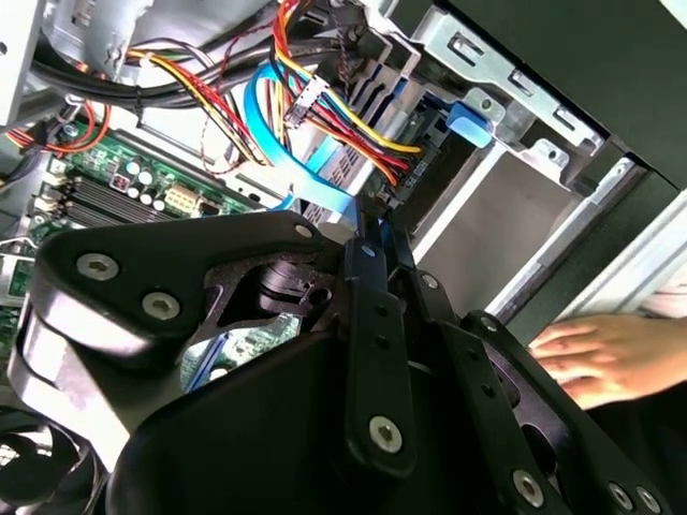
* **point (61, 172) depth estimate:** 10.9 inches
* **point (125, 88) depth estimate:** 8.9 inches
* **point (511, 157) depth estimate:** 9.9 inches
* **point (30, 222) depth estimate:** 11.7 inches
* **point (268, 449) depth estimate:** 2.5 inches
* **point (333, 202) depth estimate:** 6.3 inches
